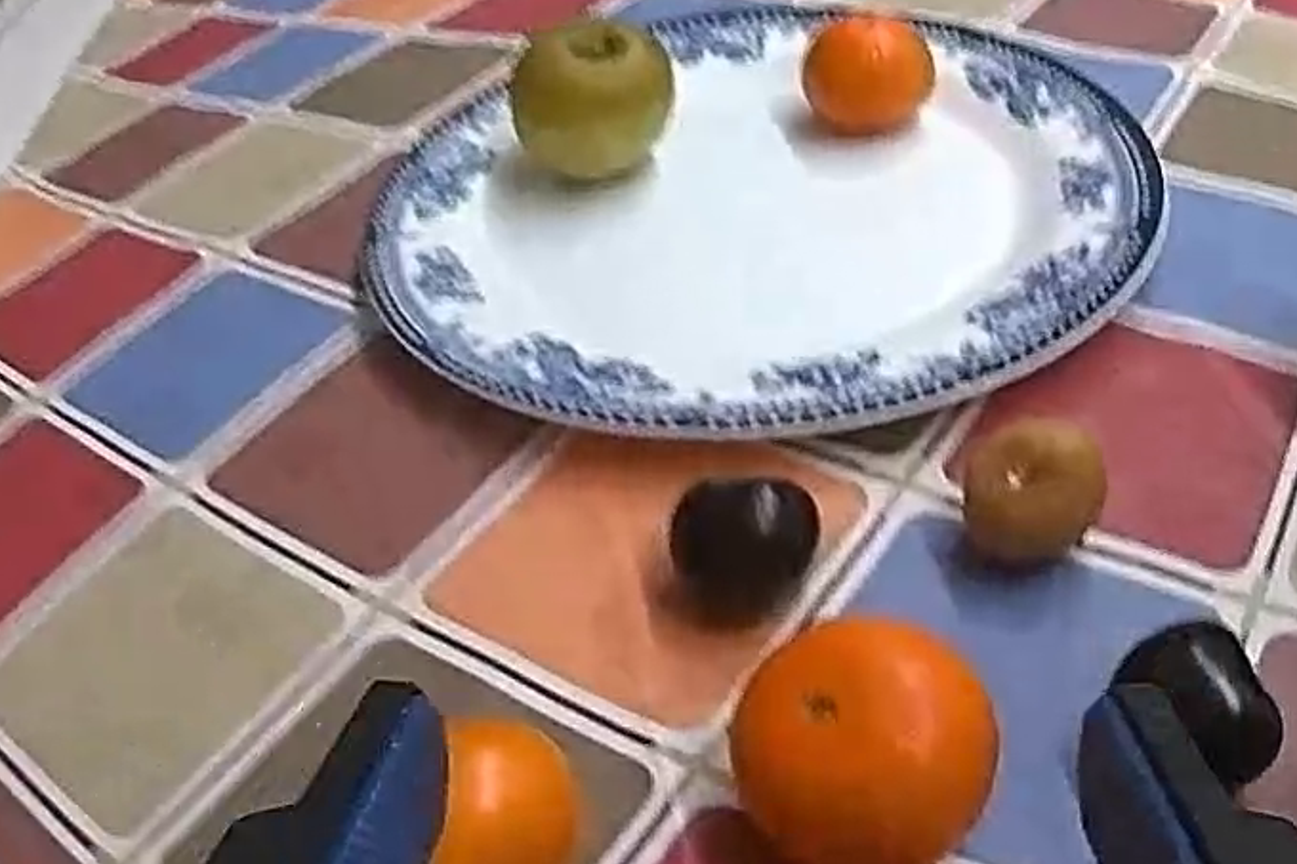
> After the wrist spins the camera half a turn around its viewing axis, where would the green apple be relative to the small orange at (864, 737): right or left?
right
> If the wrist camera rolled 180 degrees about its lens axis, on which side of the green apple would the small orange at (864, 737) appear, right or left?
left
